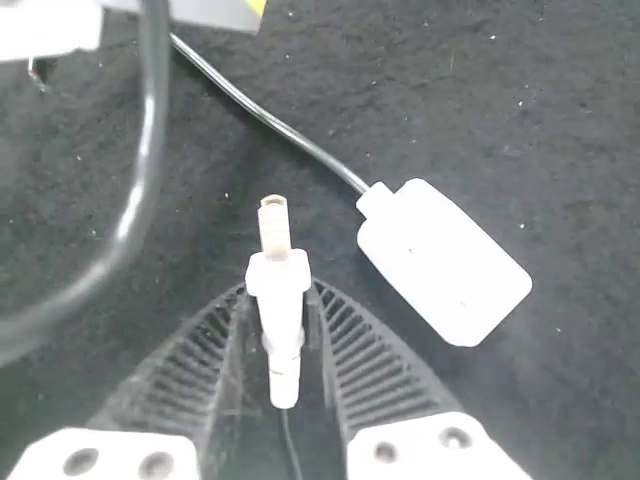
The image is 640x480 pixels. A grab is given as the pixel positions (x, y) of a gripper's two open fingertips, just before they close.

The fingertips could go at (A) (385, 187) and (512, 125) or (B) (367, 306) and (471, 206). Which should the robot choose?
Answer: B

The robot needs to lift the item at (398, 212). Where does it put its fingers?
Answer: [[360, 308], [470, 199]]

